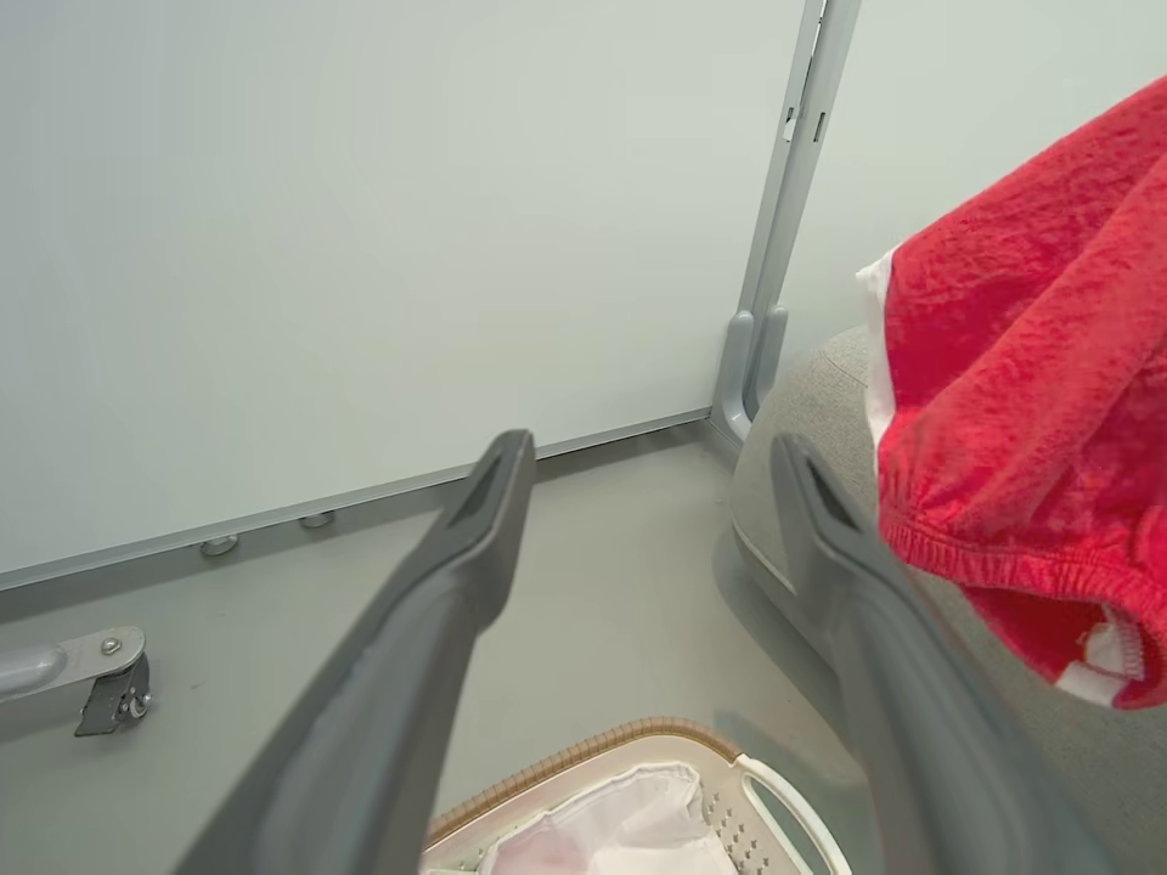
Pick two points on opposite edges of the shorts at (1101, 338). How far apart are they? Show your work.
Physical size ≈ 22.4 cm
Endpoints: (1050, 684), (1139, 90)
Size in pixels = sqrt((1139 - 1050)^2 + (684 - 90)^2) = 601 px
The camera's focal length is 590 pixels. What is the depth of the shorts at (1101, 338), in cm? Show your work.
Distance = focal length * physical size / size in pixels = 590 * 22.4 / 601 = 22.0 cm
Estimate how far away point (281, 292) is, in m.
0.524
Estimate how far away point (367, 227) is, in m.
0.533
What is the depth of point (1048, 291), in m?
0.222
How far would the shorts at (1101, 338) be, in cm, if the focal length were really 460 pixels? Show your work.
Distance = focal length * physical size / size in pixels = 460 * 22.4 / 601 = 17.1 cm
